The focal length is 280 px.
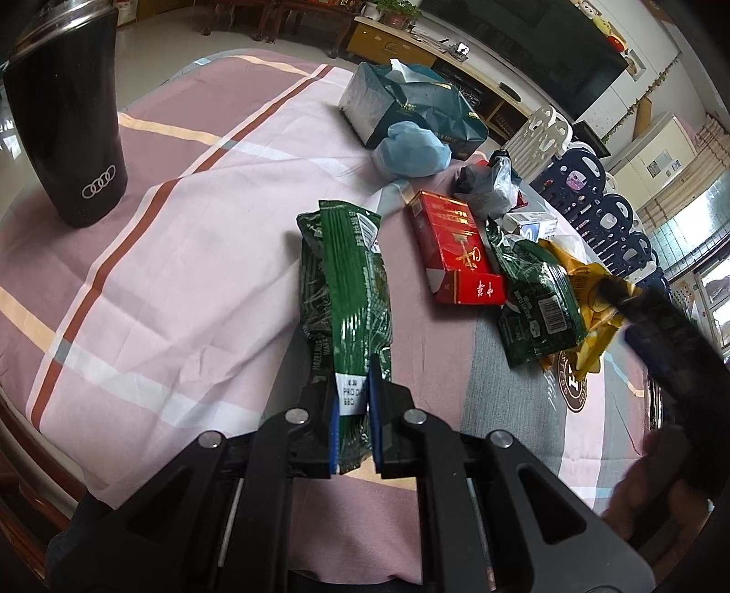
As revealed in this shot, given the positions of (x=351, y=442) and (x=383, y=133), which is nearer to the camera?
(x=351, y=442)

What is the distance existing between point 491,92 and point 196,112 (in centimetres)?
224.2

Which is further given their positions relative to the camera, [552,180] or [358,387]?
[552,180]

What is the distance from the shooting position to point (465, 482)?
0.153 feet

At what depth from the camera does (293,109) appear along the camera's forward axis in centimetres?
24.8

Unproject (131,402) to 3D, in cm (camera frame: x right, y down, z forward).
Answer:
(-10.9, 5.3, 9.8)

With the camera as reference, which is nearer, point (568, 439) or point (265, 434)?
point (265, 434)

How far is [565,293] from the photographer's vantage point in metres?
0.176

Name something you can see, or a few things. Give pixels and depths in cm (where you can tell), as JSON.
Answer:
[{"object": "pink-striped tabletop", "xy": [182, 283], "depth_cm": 13.9}, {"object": "black tumbler", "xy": [68, 119]}, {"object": "long green wrapper", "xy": [346, 292], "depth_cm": 11.4}, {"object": "red carton", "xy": [451, 246], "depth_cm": 20.1}]

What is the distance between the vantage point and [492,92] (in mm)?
1528

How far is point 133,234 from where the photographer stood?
0.137 metres

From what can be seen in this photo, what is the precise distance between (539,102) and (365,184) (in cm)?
269.8

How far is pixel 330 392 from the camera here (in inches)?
3.49

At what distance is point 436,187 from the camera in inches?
9.94

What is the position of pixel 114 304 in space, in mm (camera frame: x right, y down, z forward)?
(-137, 6, 118)

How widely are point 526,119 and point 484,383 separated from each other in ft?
7.785

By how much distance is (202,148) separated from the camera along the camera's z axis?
0.614ft

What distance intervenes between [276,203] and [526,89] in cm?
271.4
